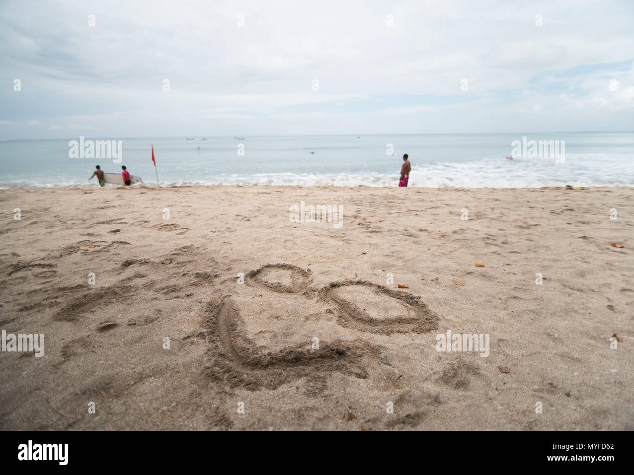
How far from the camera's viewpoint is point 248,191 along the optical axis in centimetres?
938

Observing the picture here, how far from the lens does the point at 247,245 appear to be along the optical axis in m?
4.52

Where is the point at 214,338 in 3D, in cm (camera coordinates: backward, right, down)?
(-251, -85, 84)

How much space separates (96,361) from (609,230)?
24.0 ft

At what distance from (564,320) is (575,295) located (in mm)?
611

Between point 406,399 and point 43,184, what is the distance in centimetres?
2392

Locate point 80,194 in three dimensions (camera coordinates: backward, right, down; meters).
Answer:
(-8.68, -6.82, -1.23)

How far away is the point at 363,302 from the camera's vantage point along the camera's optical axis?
307cm

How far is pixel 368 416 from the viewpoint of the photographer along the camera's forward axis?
1862 millimetres

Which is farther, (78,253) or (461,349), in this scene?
(78,253)

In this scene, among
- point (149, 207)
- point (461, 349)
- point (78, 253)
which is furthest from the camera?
point (149, 207)

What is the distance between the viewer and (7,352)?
7.69 ft

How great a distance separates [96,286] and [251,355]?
2132 mm

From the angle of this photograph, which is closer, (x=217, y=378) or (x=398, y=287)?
(x=217, y=378)

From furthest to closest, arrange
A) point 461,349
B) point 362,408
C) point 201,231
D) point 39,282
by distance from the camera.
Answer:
point 201,231 → point 39,282 → point 461,349 → point 362,408

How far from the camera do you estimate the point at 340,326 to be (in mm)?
2686

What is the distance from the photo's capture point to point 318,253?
4238mm

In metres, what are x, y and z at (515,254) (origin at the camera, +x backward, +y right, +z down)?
(-4.23, 2.78, 0.24)

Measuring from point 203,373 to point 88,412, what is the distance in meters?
0.68

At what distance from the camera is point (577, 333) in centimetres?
259

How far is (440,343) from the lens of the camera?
98.5 inches

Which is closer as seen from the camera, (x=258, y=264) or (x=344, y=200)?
(x=258, y=264)

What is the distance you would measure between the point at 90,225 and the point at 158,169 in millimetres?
26893
